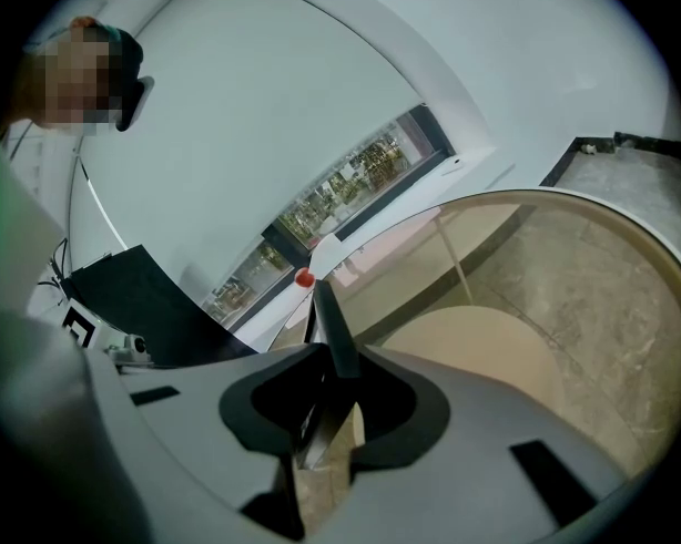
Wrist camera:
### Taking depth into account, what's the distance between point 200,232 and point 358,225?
Close to 761 mm.

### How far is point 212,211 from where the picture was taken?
It's about 615 mm away.

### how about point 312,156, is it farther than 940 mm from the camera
no

